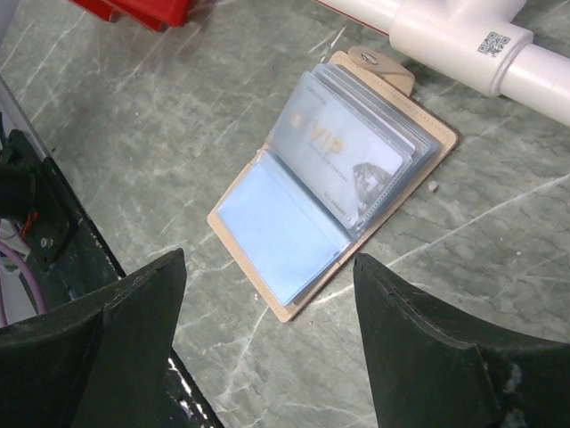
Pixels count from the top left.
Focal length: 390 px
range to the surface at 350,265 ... 9.6 inches
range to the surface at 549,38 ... 7.9 inches
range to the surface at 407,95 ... 9.1 inches
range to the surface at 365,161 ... 8.8 inches
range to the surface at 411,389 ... 3.2 inches
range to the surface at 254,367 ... 10.8 inches
